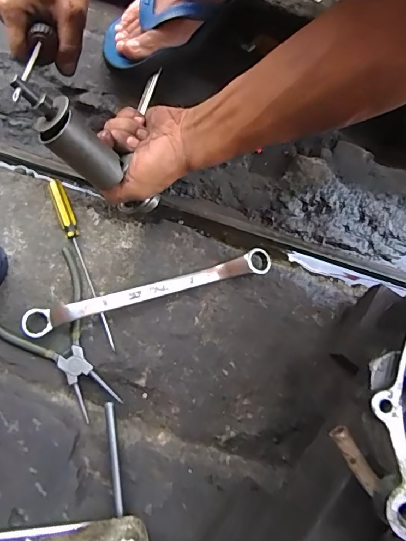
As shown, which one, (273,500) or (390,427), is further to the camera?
(273,500)

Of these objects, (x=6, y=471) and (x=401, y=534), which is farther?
(x=6, y=471)

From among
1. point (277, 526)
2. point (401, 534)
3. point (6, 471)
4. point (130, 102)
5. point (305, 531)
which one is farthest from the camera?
point (130, 102)

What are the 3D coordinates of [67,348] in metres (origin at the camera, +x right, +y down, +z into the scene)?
(-0.135, 0.077, 0.409)

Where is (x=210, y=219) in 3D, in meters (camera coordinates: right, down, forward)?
(0.008, -0.059, 0.459)

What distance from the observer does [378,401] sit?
0.746ft

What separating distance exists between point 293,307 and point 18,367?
0.288 metres

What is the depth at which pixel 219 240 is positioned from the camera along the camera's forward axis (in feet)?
1.492

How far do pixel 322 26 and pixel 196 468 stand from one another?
15.72 inches

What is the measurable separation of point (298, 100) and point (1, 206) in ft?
1.052

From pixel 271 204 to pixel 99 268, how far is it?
0.209 metres

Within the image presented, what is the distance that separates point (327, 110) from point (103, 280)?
0.267 metres

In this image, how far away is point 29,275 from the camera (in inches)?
16.42

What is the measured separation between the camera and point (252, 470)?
41.8 cm

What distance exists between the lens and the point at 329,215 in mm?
473

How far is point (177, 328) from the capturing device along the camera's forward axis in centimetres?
43.1

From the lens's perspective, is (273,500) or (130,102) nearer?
(273,500)

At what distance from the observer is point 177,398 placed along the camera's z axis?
16.66 inches

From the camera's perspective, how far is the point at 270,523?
1.138 ft

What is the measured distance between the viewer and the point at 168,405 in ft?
1.394

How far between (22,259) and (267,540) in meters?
0.329

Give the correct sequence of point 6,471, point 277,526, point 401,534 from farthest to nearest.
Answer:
point 6,471, point 277,526, point 401,534

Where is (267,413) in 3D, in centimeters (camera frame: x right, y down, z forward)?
(6.2, 13.8, 42.9)
